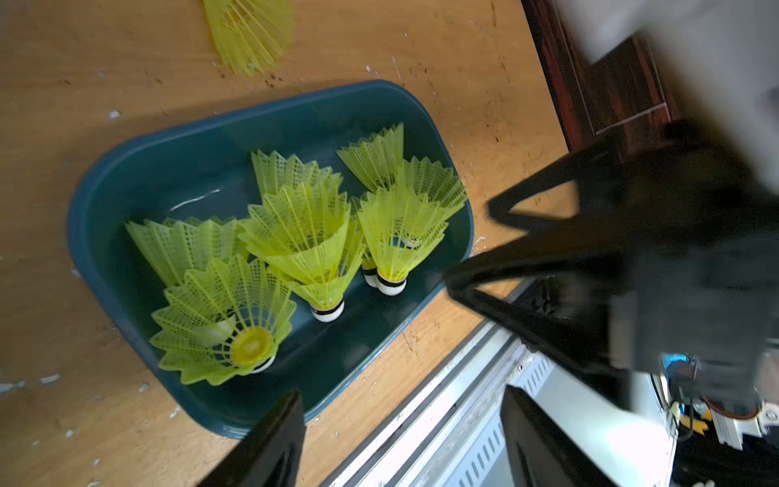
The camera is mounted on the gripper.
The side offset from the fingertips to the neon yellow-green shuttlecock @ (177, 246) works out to 11.7cm left.
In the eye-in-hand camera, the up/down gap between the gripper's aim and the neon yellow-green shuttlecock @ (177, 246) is 2.2cm up.
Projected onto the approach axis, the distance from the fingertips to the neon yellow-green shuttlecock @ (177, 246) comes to 6.7cm.
